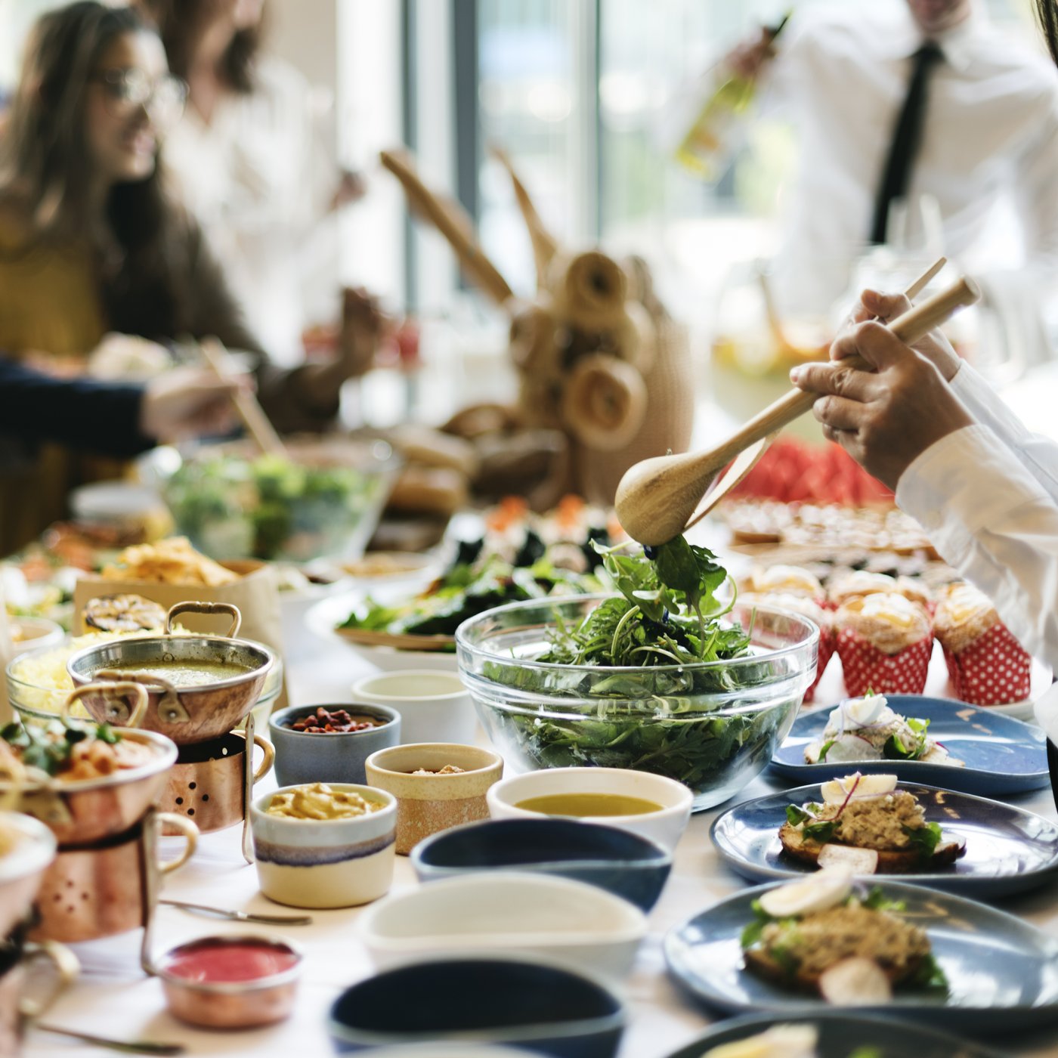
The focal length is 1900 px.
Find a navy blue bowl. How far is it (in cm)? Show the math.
Location: (552, 855)
Edge pixels: (418, 844), (669, 865)
Size in the image = √((669 − 418)² + (865 − 844)²) = 252 px
Real size ≈ 14.6 cm
Depth = focal length × real size / size in the image = 1900 × 14.6 / 252 = 110.1 cm
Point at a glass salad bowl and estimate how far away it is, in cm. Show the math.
Location: (640, 700)
Edge pixels: (465, 684), (796, 709)
Size in the image = √((796 − 465)² + (709 − 684)²) = 332 px
Real size ≈ 22.1 cm
Depth = focal length × real size / size in the image = 1900 × 22.1 / 332 = 126.5 cm
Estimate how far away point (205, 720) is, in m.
1.18
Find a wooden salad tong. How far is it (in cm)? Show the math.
Location: (694, 472)
Edge pixels: (621, 526), (973, 285)
Size in the image = √((973 − 621)² + (526 − 285)²) = 427 px
Real size ≈ 28.6 cm
Depth = focal length × real size / size in the image = 1900 × 28.6 / 427 = 127.3 cm
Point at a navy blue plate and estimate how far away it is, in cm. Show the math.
Location: (949, 726)
Edge pixels: (780, 747), (1044, 751)
Size in the image = √((1044 − 780)² + (751 − 747)²) = 264 px
Real size ≈ 19.2 cm
Depth = focal length × real size / size in the image = 1900 × 19.2 / 264 = 138.2 cm
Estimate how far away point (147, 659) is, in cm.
124.8
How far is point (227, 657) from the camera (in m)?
1.25
